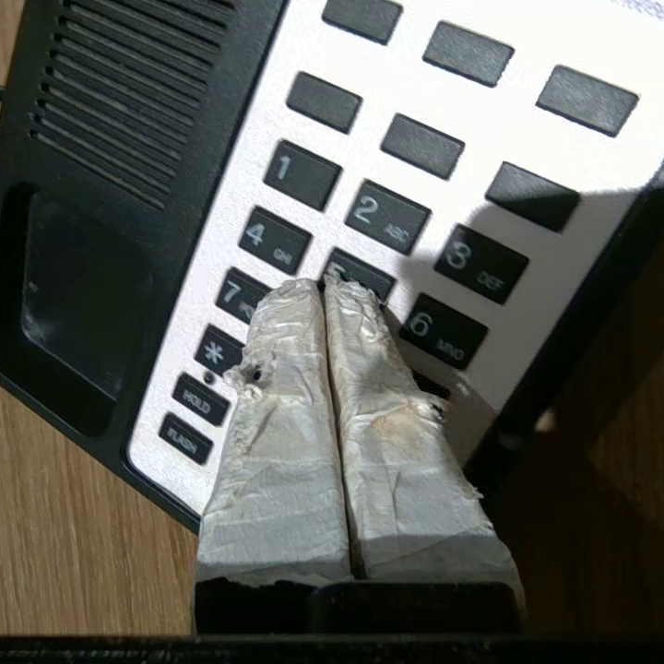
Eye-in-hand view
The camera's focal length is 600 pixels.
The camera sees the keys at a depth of 111 millimetres.
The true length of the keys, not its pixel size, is 14 millimetres.
